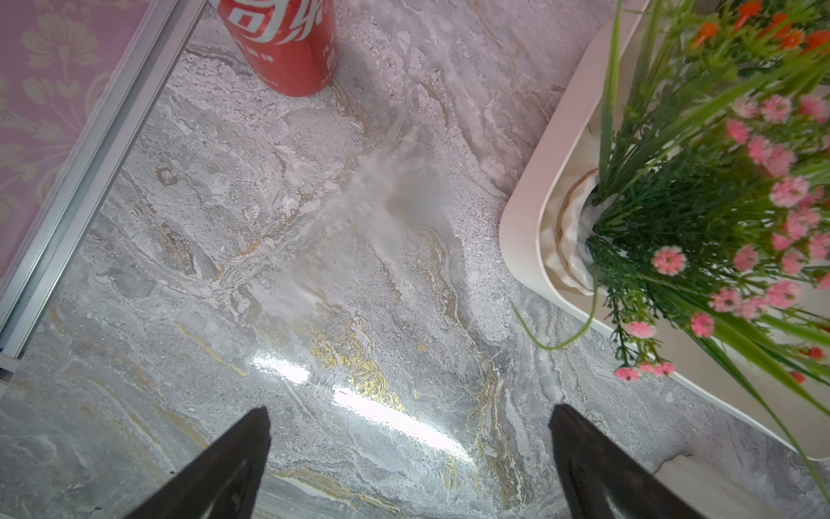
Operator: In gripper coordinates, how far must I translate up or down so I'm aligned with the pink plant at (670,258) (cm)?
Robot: up 3.0 centimeters
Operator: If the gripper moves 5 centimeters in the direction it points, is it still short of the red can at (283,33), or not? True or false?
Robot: true
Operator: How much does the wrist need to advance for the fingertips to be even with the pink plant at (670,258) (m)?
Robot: 0.048 meters
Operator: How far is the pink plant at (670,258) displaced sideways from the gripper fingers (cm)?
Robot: right 11.1 centimeters
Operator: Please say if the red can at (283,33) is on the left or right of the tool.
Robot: left
